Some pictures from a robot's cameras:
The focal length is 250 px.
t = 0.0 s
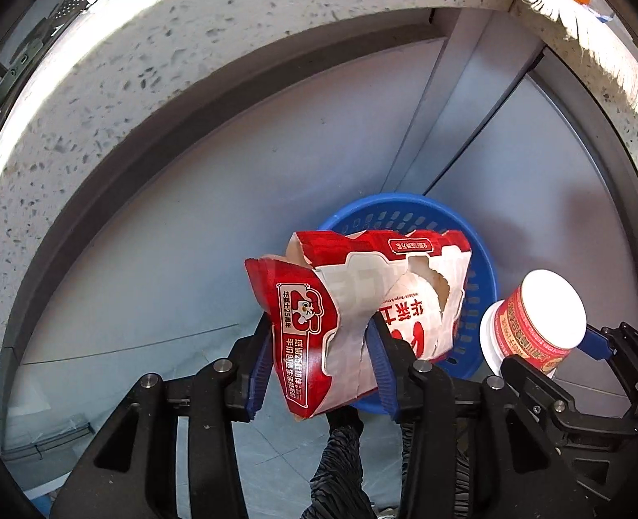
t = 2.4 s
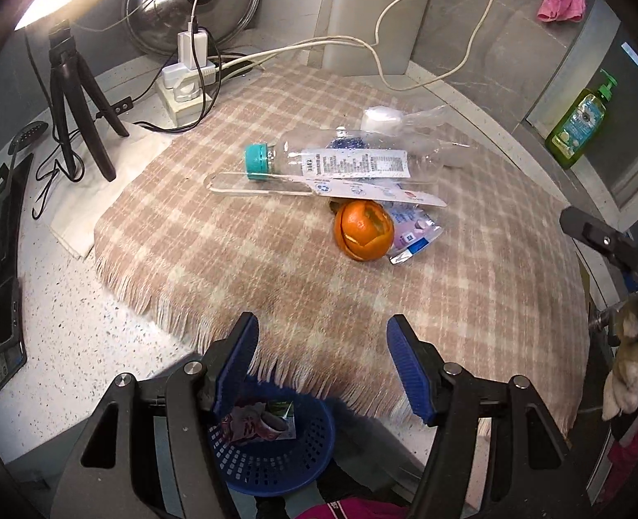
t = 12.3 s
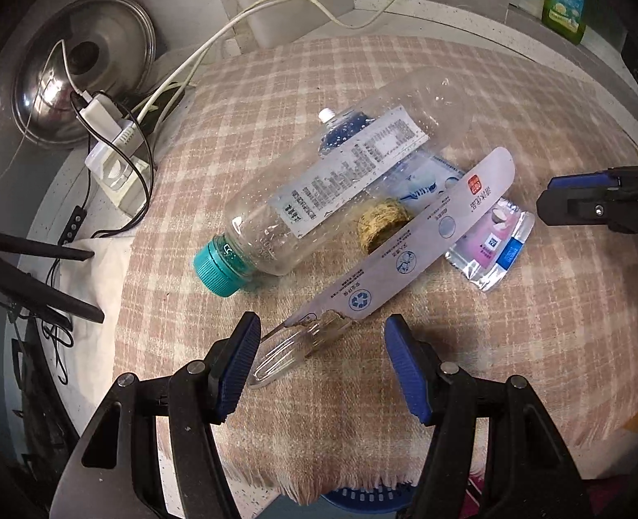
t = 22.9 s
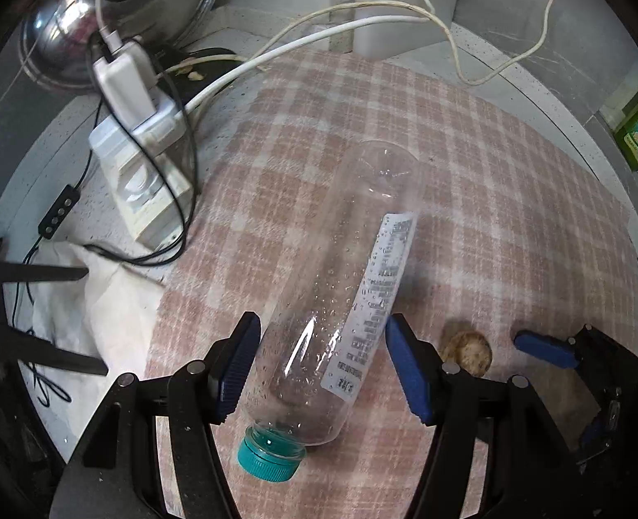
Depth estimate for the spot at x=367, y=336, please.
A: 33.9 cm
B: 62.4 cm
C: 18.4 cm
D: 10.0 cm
D: 10.0 cm
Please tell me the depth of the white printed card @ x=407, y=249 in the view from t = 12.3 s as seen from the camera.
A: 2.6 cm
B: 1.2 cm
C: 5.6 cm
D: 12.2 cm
D: 12.2 cm
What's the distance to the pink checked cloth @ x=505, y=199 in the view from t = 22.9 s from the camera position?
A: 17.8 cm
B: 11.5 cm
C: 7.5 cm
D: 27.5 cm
A: 17.8 cm
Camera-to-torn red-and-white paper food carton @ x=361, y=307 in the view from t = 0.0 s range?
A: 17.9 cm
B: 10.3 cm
B: 10.3 cm
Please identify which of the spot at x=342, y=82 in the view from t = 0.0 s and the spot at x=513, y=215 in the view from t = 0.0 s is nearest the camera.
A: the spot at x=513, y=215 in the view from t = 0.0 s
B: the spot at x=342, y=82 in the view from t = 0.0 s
B: the spot at x=342, y=82 in the view from t = 0.0 s
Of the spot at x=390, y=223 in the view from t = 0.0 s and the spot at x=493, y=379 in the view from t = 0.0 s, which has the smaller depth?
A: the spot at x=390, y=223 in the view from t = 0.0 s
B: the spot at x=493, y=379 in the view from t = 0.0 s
B: the spot at x=493, y=379 in the view from t = 0.0 s
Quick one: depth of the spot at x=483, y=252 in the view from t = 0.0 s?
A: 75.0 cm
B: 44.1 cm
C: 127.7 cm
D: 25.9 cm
D: 25.9 cm
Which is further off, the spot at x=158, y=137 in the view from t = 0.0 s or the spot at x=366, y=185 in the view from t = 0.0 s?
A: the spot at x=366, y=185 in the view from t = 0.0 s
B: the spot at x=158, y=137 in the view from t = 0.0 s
A: the spot at x=366, y=185 in the view from t = 0.0 s
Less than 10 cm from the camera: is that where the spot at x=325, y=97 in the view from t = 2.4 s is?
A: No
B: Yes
A: No
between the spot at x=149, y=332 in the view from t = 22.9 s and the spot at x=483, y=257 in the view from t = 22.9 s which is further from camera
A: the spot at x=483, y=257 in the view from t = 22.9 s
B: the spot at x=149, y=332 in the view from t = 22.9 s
A: the spot at x=483, y=257 in the view from t = 22.9 s
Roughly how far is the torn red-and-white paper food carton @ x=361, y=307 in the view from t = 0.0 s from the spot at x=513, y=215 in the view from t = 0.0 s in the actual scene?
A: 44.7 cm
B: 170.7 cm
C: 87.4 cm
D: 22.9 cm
D: 22.9 cm
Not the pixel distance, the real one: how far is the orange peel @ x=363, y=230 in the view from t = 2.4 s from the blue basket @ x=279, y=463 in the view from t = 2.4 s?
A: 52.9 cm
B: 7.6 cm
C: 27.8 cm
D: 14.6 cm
A: 52.9 cm
